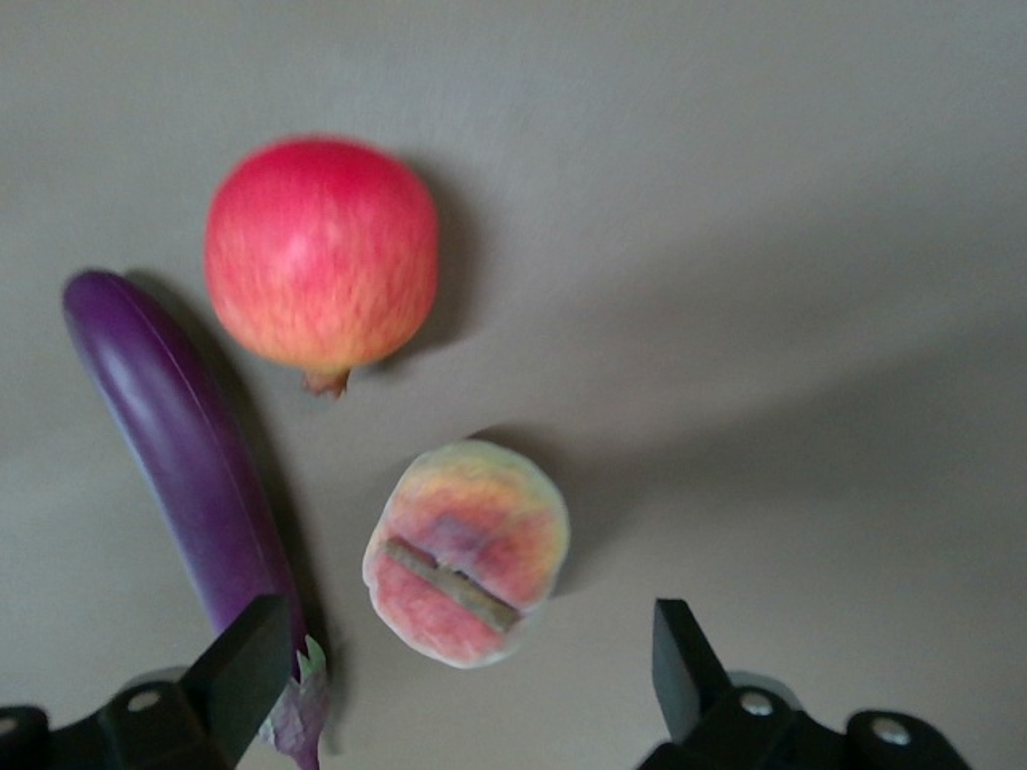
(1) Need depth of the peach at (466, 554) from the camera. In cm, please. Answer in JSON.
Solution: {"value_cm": 20.5}
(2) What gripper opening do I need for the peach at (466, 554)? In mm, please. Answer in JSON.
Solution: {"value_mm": 64}
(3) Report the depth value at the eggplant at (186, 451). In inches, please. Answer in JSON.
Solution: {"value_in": 9.3}
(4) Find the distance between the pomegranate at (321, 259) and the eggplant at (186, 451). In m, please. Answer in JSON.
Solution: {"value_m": 0.111}
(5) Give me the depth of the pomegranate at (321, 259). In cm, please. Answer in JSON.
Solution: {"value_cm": 17.8}
